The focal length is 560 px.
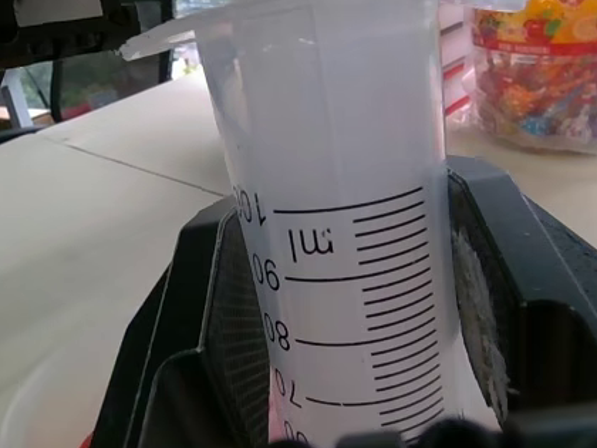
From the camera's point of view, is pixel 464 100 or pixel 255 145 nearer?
pixel 255 145

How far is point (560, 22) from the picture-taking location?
0.37 m

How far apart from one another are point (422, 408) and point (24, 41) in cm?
9.5

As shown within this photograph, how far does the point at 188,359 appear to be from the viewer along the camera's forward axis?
0.06 metres

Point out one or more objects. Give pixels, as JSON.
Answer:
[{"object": "large clear plastic syringe", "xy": [329, 239]}]

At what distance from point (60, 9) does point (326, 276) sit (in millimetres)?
72

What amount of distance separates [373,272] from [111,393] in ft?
0.13

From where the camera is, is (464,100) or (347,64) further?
(464,100)

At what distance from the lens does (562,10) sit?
361 millimetres

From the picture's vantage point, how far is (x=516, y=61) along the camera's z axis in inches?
15.55

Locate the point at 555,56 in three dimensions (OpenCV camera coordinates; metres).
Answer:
(0.177, -0.116, 0.380)

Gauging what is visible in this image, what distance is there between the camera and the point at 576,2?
356 mm

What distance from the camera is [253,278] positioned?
88mm

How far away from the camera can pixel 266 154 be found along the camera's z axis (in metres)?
0.08

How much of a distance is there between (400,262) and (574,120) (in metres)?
0.37

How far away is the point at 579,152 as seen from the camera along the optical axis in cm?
41.4

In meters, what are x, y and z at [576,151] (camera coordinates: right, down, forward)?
(0.203, -0.053, 0.409)
